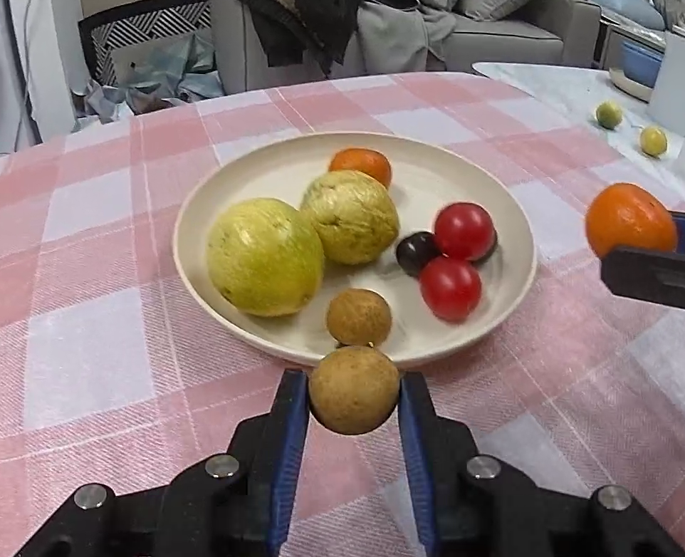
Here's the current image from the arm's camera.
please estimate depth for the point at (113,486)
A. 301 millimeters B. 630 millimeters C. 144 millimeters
C. 144 millimeters
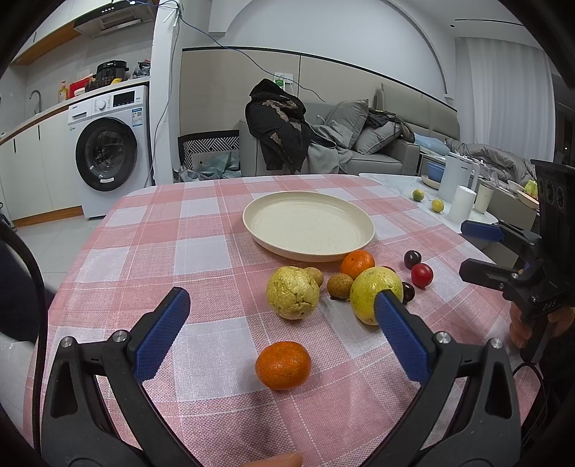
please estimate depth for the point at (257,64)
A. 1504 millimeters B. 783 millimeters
A. 1504 millimeters
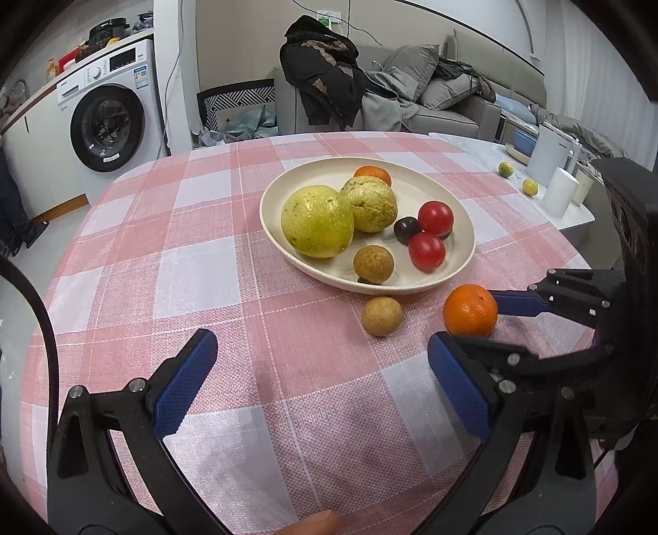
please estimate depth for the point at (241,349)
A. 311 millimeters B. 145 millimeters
B. 145 millimeters
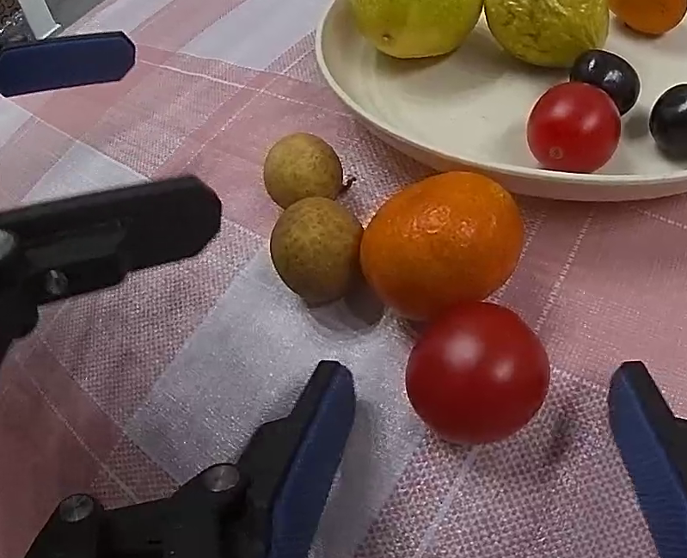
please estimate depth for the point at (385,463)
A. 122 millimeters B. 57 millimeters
A. 122 millimeters
